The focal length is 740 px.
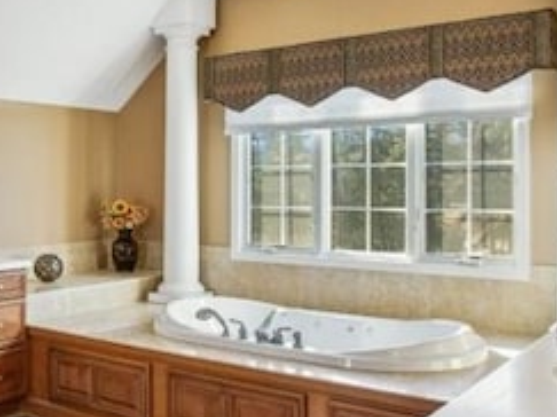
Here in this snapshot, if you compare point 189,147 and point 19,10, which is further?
point 189,147

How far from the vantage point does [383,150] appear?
4.63 metres

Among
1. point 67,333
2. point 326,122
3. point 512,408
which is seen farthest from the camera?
point 326,122

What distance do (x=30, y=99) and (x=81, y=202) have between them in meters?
0.86

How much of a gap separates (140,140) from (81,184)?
0.54 m

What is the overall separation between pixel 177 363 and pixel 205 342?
22cm

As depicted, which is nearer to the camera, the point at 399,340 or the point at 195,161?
the point at 399,340

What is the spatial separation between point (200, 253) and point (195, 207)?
0.35 metres

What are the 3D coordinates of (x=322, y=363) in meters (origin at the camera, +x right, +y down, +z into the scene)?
(0.18, 0.71, 3.52)

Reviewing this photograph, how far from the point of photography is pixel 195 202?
493 centimetres

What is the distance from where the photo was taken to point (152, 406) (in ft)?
12.2

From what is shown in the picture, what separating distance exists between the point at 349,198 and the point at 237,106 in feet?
3.02

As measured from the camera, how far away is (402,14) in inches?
173

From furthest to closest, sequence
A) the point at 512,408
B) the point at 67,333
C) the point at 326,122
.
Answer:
1. the point at 326,122
2. the point at 67,333
3. the point at 512,408

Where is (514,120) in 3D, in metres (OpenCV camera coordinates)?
(1.20, -0.47, 4.25)

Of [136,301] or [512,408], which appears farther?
[136,301]

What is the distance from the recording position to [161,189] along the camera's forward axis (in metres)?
5.26

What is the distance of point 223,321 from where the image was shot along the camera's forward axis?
4430mm

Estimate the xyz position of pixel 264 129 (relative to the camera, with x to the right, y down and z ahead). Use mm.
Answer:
(-112, -520, 4952)

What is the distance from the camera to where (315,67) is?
15.1 feet

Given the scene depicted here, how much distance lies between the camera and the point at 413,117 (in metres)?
4.47

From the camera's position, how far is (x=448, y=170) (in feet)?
14.6

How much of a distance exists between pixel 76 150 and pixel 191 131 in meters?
0.91
